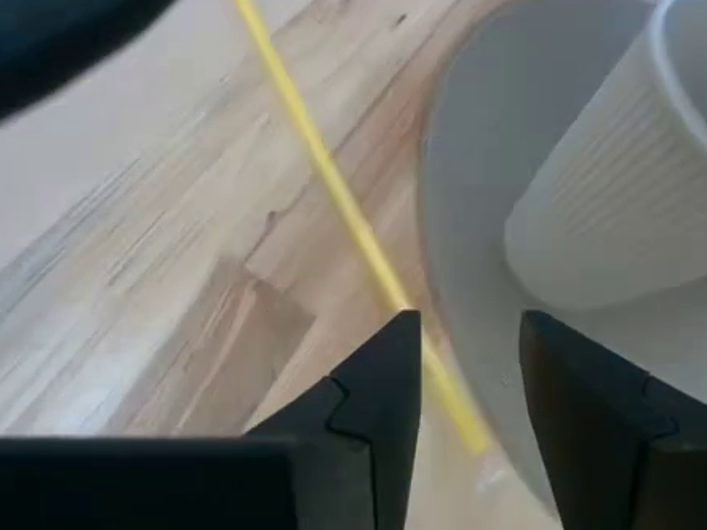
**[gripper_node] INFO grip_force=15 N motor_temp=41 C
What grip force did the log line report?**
The reported grip force was 15 N.

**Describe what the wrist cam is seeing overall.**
The view looks onto a wood-grain surface, with two dark gripper fingers coming in from the bottom. A thin yellow stick-like object runs diagonally down toward the fingers. On the right there's a pale grey round plate or tray with a whitish ribbed cup on it.

**Tell me how far the end effector's fingertips are from the stick seen at (341, 194). (in centimeters) Round it.**
Approx. 12 cm.

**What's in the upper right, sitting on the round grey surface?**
a whitish ribbed cup

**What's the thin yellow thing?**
It's a long, straight yellow rod that looks like a stick or a straw.

